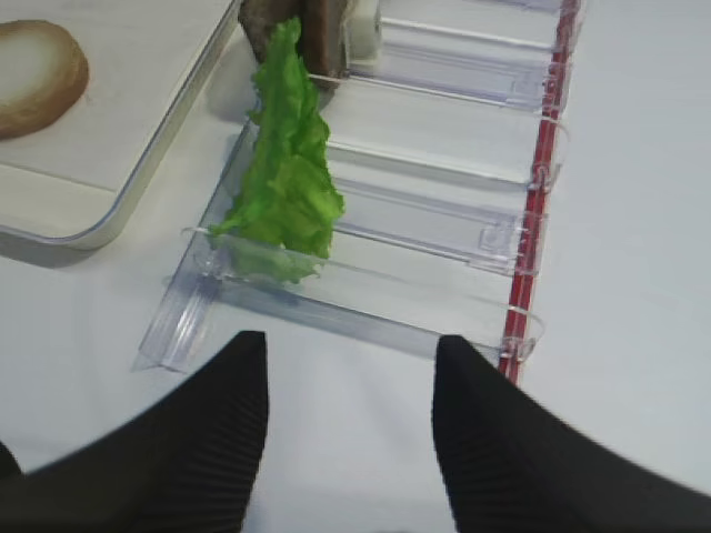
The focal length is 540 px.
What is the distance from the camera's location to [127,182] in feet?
1.033

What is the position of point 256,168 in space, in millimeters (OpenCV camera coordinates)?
(-47, -38, 250)

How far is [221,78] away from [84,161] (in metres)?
0.104

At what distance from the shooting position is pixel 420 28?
0.386 meters

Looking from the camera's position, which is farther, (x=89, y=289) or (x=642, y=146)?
(x=642, y=146)

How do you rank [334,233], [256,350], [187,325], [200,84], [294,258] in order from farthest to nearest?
[200,84]
[334,233]
[187,325]
[294,258]
[256,350]

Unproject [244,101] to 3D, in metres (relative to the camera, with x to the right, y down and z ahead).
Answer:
(-0.076, -0.099, 0.363)

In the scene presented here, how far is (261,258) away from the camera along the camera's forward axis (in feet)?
0.876

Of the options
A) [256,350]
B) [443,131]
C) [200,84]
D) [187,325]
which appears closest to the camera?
[256,350]

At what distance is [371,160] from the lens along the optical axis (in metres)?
0.335

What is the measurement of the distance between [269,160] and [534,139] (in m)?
0.184

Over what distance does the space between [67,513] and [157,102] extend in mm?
347

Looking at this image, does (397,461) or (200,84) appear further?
(200,84)

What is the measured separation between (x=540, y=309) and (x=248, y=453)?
0.708 feet

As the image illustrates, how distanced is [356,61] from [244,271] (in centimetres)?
16.4

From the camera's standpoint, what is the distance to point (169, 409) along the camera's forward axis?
8.3 centimetres

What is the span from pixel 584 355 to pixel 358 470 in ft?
0.410

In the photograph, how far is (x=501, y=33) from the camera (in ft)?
1.248

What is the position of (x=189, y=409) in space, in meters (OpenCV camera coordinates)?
(-0.026, 0.024, 0.083)

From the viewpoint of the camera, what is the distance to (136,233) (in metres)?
0.319

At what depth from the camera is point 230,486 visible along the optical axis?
3.61 inches

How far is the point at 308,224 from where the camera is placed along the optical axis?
25.3cm
